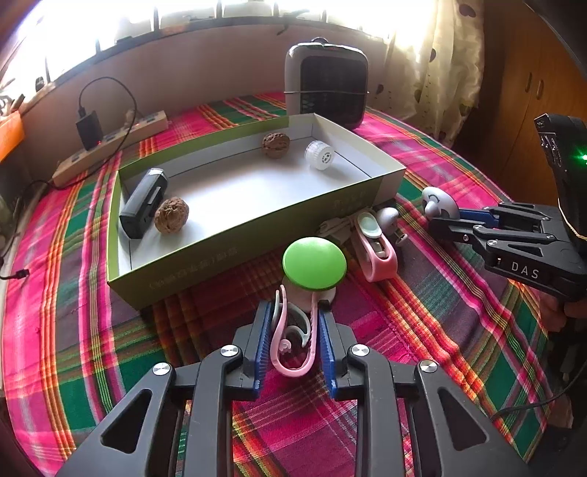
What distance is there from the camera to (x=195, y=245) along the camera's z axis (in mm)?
112

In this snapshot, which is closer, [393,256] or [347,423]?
[347,423]

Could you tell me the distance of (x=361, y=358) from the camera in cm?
7.3

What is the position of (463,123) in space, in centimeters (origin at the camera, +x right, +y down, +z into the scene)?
(61.6, -45.7, 55.0)

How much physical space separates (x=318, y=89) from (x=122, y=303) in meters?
0.309

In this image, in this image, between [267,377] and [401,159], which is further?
[401,159]

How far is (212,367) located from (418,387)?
0.071m

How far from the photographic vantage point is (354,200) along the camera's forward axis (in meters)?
0.164

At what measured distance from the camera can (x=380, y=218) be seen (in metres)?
0.153

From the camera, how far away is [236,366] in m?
0.073

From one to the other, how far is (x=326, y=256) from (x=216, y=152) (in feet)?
0.595

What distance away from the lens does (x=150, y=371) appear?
60mm

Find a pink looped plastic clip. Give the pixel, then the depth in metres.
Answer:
(293,341), 0.117 metres

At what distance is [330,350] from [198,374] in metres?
0.049

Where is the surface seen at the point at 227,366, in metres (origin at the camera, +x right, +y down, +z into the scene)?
(-0.023, 0.041, 0.070)

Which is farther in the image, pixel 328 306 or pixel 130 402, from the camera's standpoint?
pixel 328 306

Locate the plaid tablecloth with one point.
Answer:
(422, 330)

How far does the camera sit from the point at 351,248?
16.0 centimetres

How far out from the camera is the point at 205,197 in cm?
18.9
